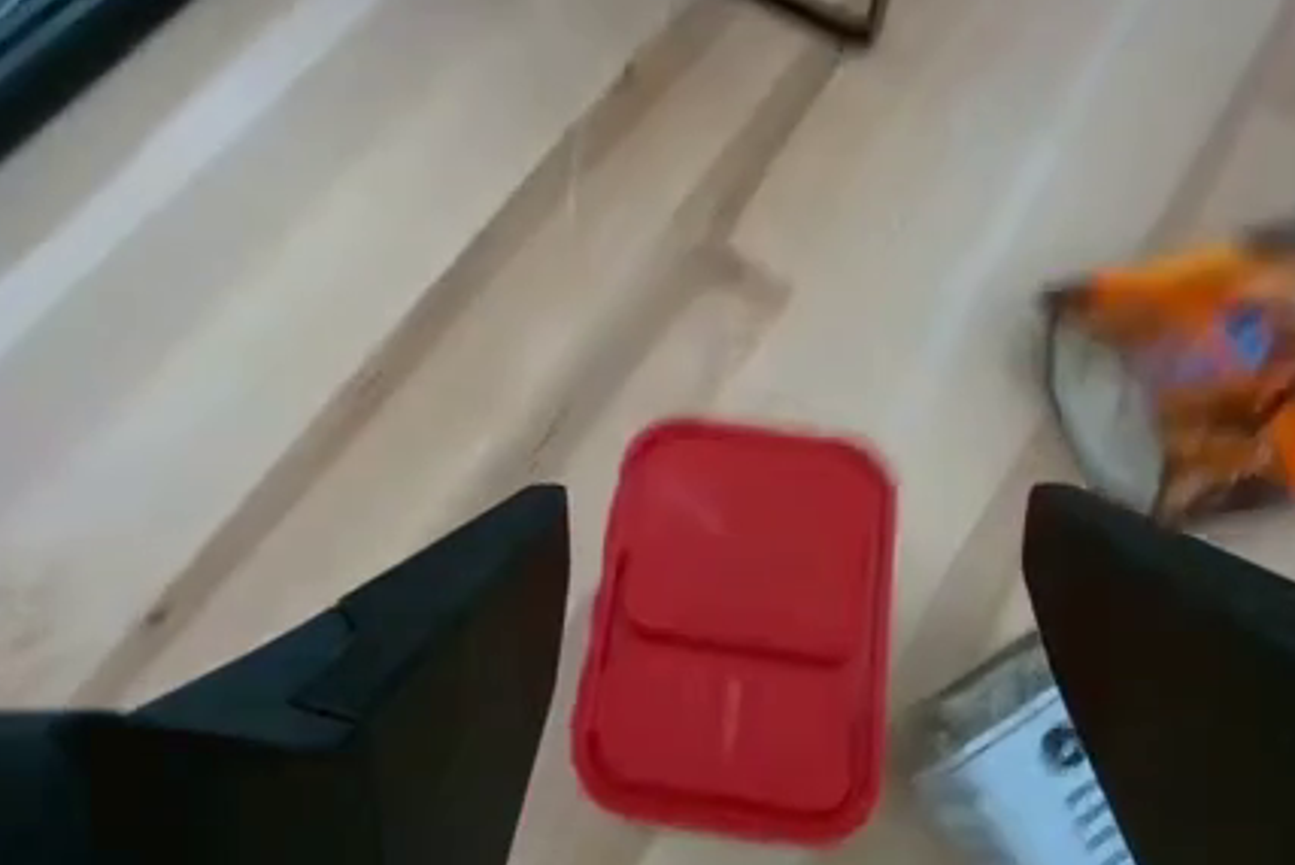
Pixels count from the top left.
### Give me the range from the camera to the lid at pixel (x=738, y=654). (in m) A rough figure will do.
I'd estimate 0.15 meters.

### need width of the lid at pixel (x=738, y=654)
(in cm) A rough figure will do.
I'd put it at 5 centimeters.

